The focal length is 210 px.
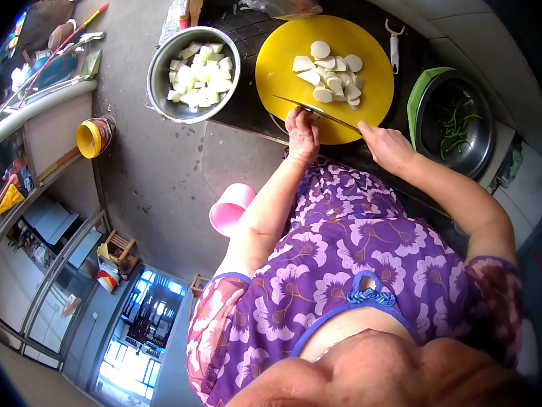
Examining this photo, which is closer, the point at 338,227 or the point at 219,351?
the point at 219,351

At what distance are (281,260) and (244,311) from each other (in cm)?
7.1

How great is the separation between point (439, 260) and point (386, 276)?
0.212ft

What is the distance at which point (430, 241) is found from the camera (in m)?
0.186

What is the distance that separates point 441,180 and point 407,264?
0.610 ft

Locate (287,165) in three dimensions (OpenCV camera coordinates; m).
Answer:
(0.037, -0.085, 0.458)

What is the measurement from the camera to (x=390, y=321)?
0.535 ft

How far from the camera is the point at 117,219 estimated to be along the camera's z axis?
2137mm

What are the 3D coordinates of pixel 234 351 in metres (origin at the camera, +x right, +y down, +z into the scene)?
(-0.039, 0.148, 0.170)

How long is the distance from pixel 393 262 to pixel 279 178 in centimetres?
30.0

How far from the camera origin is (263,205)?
1.347 ft

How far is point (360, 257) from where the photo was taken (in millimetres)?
218

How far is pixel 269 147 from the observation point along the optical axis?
1.243 metres

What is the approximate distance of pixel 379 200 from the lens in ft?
1.133

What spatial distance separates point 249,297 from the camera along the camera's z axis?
0.671 ft

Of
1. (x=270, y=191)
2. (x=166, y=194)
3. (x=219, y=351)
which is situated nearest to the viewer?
(x=219, y=351)

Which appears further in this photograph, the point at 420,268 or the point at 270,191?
the point at 270,191

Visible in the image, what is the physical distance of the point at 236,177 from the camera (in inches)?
57.70

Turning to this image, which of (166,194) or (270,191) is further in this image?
(166,194)

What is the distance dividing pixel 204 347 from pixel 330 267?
0.160 metres

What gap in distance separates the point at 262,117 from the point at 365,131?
0.882ft

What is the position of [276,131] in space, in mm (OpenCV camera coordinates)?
(12, -185, 517)

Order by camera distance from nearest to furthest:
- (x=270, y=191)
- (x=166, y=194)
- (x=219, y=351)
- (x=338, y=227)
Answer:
(x=219, y=351) < (x=338, y=227) < (x=270, y=191) < (x=166, y=194)
